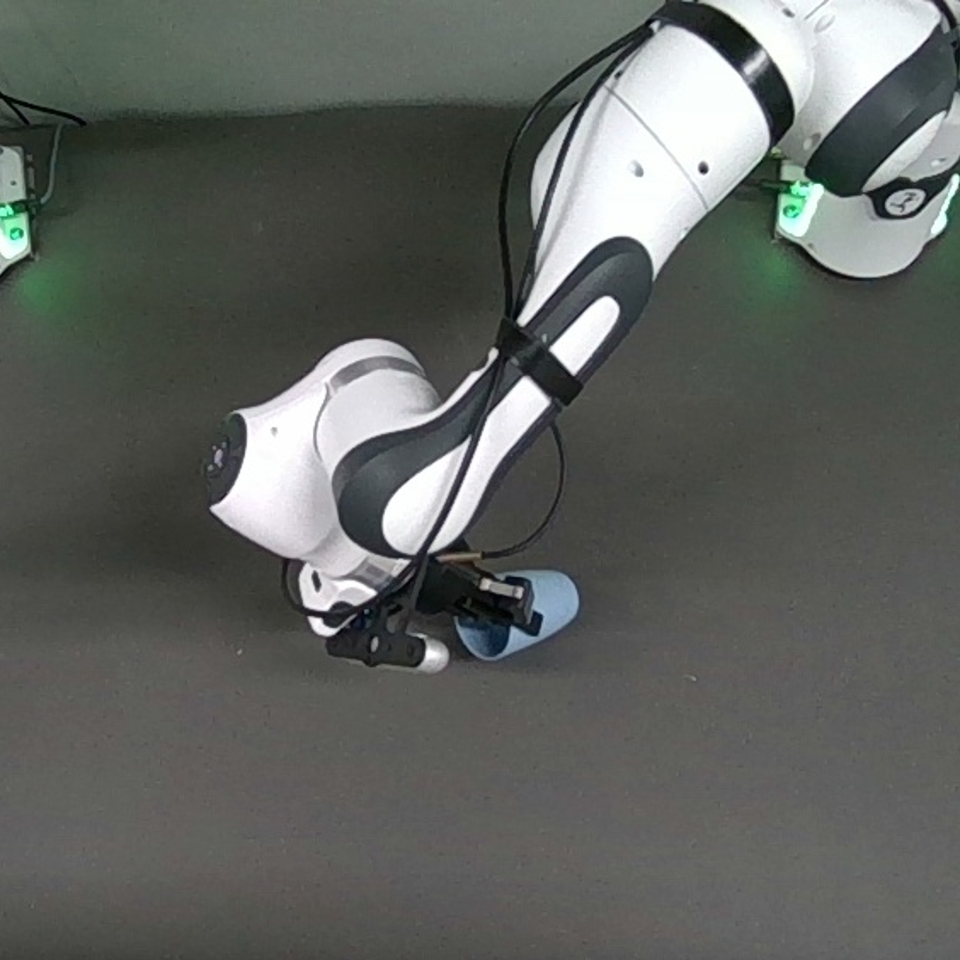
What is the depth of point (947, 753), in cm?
103.7
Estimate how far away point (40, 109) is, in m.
1.352
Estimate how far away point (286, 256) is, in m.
1.257
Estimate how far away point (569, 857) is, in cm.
102.4
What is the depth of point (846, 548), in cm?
111.5
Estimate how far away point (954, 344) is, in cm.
119.1
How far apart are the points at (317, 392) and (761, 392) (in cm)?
61.7
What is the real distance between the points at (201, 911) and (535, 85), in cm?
101.7
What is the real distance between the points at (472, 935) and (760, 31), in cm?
73.7
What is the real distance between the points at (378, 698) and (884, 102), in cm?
64.3
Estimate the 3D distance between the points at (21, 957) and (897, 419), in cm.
102.4
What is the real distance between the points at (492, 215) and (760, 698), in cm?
61.9
